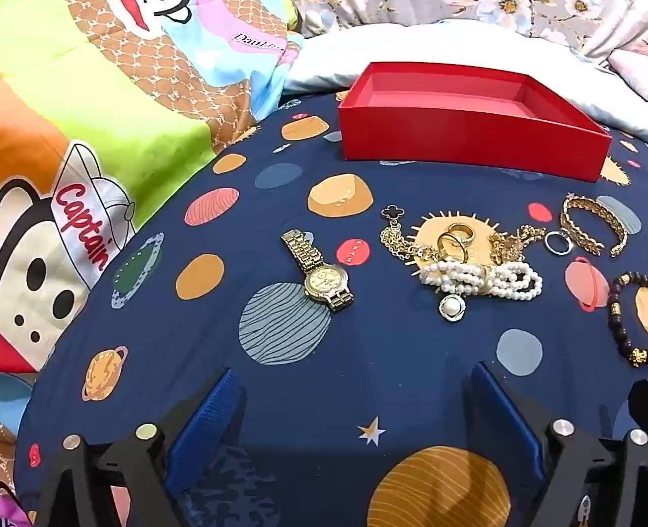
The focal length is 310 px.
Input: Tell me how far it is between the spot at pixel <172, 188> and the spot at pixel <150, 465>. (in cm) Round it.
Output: Roughly 28 centimetres.
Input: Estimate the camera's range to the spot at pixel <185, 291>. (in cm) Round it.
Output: About 17 centimetres from the camera.
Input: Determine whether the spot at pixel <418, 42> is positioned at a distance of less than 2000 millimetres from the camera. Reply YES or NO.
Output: YES.
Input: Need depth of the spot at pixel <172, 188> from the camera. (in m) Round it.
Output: Around 0.28 metres.
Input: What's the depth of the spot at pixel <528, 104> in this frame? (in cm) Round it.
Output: I'd say 32 centimetres.
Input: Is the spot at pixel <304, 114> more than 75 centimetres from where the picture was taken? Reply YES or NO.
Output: NO.
